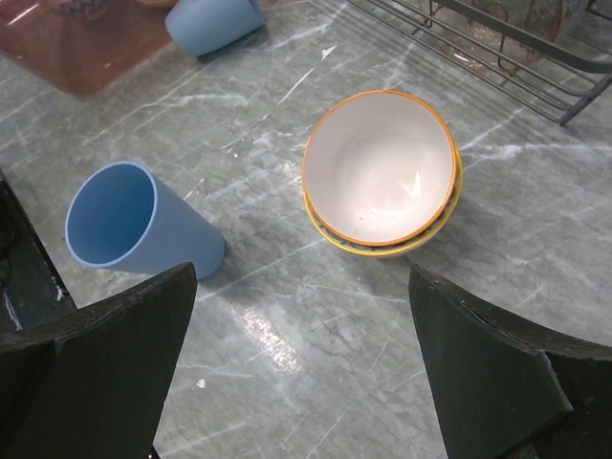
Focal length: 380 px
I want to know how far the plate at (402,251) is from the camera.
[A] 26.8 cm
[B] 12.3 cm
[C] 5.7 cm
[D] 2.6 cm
[A]
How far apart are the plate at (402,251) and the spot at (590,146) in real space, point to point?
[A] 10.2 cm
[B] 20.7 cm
[B]
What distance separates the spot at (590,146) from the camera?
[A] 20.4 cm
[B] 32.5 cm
[B]
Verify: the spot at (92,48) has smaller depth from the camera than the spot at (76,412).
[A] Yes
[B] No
[B]
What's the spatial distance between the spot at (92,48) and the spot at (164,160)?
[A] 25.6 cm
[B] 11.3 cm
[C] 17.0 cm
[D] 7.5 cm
[C]
